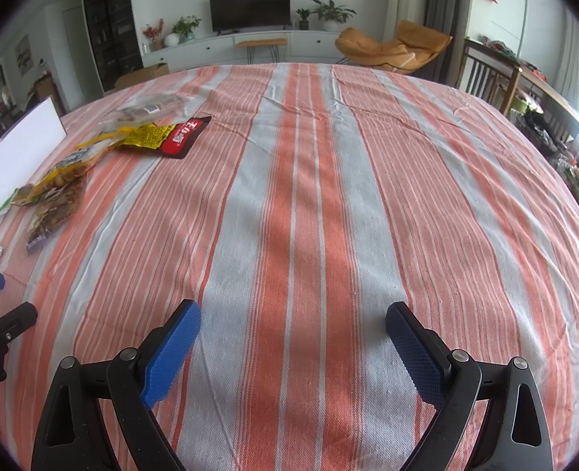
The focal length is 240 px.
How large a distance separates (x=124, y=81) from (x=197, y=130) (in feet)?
9.603

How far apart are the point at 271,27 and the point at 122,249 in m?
2.878

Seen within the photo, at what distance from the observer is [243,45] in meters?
1.848

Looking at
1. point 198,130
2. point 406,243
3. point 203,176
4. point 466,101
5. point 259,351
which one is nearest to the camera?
point 259,351

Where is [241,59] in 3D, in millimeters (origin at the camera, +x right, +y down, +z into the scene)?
(-518, -1869, 2053)

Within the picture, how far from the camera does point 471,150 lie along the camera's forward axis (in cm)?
21.4

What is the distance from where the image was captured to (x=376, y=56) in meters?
1.219

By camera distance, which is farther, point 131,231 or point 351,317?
point 131,231

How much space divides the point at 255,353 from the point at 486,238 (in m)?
0.176

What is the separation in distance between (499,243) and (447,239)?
0.054m

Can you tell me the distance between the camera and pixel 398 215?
0.500 ft

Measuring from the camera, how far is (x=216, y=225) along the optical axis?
0.490 feet

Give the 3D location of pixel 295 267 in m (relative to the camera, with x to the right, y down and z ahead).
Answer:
(0.003, 0.017, 0.131)

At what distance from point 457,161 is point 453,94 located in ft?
1.037

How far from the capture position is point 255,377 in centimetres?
9.6

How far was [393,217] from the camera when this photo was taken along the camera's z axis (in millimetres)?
151

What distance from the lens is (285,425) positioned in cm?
8.2

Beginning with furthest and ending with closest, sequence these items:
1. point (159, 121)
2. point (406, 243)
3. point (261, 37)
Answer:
point (261, 37), point (159, 121), point (406, 243)

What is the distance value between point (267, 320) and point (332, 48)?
2.718 meters

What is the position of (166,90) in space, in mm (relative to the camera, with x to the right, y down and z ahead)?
(-223, -262, 344)

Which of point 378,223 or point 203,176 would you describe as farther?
point 203,176

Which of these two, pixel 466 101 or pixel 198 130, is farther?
pixel 466 101

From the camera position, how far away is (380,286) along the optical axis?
0.401 feet
